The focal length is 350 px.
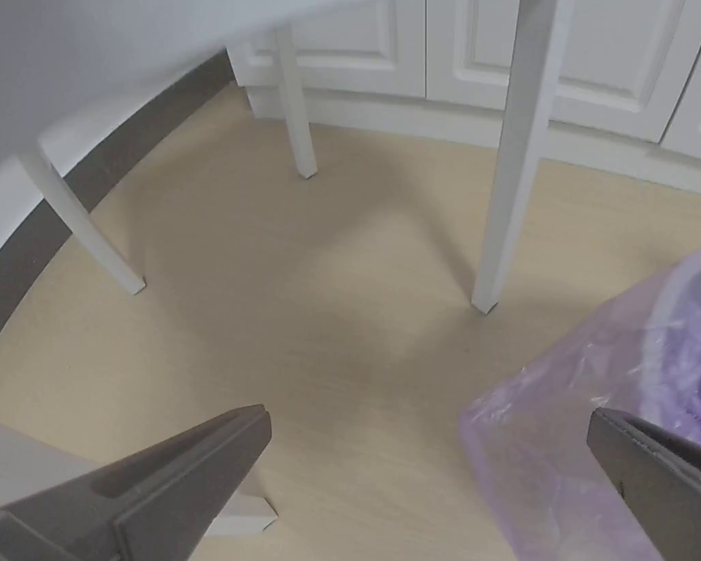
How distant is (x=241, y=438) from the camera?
0.295ft

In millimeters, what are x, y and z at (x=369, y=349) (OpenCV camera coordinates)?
(21, 78, 399)

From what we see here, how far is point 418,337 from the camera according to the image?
39.8cm

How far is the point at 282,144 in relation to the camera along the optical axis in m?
0.66

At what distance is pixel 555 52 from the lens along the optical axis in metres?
0.16

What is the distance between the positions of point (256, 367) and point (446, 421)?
220 millimetres

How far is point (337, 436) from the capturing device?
35.3 cm

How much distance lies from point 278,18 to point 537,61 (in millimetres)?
166

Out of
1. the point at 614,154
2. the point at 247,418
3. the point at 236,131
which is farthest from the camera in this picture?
the point at 236,131

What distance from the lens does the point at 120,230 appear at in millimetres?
598

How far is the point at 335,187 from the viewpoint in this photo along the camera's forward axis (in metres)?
0.56

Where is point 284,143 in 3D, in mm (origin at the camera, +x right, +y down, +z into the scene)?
(-137, -263, 666)

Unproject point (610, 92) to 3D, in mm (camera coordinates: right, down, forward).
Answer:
(376, -275, 381)

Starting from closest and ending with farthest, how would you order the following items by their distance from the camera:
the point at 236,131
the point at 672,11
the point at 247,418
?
the point at 247,418 < the point at 672,11 < the point at 236,131

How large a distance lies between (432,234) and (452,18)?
1.048 ft

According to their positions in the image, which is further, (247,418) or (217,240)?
(217,240)

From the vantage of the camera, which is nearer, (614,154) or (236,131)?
(614,154)

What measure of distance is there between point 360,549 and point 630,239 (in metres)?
0.52

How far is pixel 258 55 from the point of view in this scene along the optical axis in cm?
58.9

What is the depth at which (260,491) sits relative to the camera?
0.33 meters

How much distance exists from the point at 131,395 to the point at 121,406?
0.066 feet

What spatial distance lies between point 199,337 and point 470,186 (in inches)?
17.68

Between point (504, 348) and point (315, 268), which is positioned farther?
point (315, 268)
